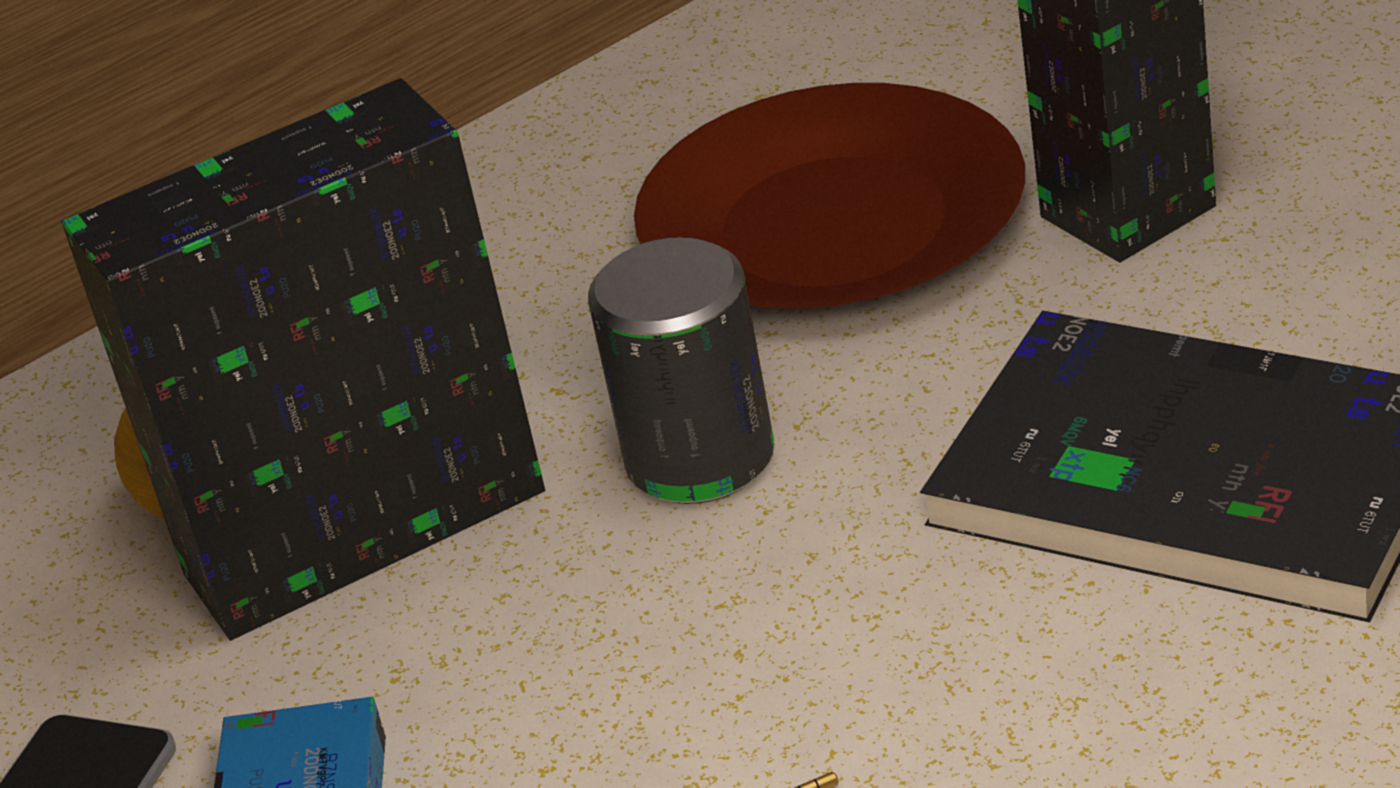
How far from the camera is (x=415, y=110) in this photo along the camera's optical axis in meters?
1.362

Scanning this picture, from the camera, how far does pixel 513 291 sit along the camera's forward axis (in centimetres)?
161.1

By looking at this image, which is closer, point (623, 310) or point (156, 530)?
point (623, 310)

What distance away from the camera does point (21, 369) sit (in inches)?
64.01

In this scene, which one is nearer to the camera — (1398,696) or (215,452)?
(1398,696)

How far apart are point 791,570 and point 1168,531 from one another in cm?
17.6

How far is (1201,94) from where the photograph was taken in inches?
60.04

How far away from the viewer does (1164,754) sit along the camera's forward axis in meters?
1.266

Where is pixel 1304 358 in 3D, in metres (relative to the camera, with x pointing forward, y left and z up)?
(1.427, -0.287, 0.017)

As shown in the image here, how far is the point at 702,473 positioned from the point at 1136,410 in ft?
0.679

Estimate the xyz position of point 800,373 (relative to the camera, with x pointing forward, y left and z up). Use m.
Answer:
(1.514, -0.051, 0.010)

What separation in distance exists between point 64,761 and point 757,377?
1.200ft

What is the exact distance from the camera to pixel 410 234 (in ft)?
4.455

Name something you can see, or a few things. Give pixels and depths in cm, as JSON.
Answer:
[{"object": "can", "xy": [682, 369], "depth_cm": 139.2}]

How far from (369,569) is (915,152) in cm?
40.5

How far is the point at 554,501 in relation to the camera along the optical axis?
146.4 cm

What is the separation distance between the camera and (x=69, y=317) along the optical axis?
130.39 inches

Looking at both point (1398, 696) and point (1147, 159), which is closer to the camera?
point (1398, 696)
